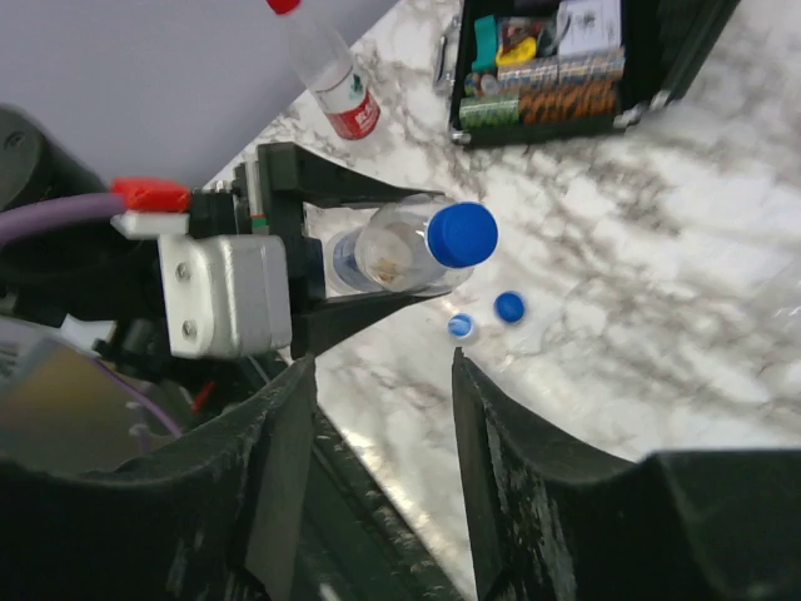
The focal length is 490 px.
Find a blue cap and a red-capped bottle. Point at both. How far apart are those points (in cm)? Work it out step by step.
Blue cap: at (463, 232), depth ≈ 22.2 cm
Red-capped bottle: at (321, 56), depth ≈ 50.2 cm
Offset across the image ≈ 24.8 cm
Depth offset = 50.2 − 22.2 = 28.0 cm
Total distance = √(offset across the image² + depth offset²) = √(24.8² + 28.0²) = 37.4 cm
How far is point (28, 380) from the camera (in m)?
0.699
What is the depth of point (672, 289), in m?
0.457
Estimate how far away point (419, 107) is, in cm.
64.9
